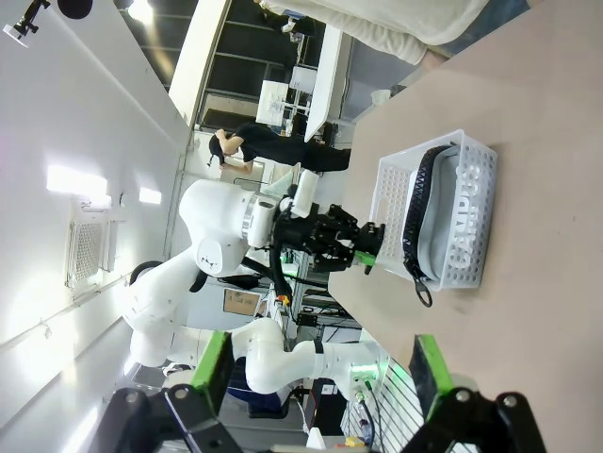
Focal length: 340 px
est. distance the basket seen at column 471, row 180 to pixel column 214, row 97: 5.92 m.
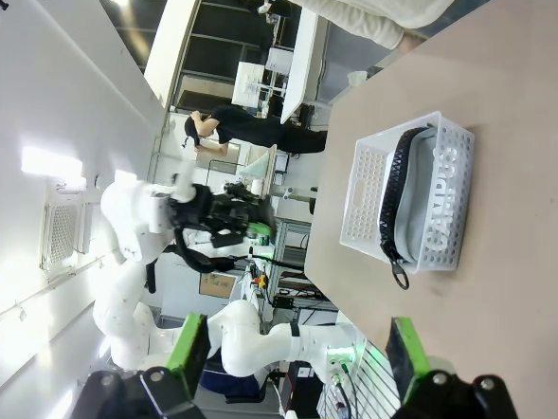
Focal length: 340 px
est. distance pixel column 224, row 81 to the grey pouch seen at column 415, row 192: 5.83 m.
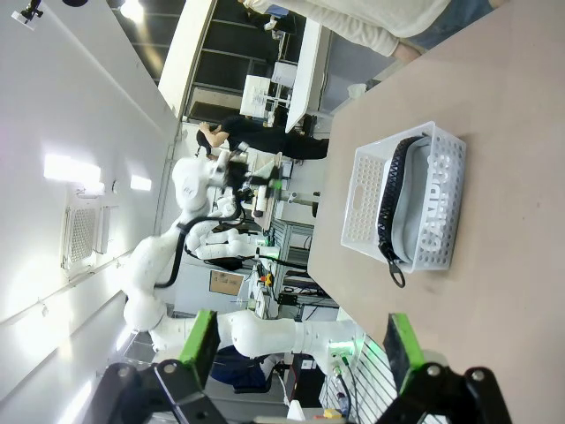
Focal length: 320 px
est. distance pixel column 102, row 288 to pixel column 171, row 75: 3.89 m.
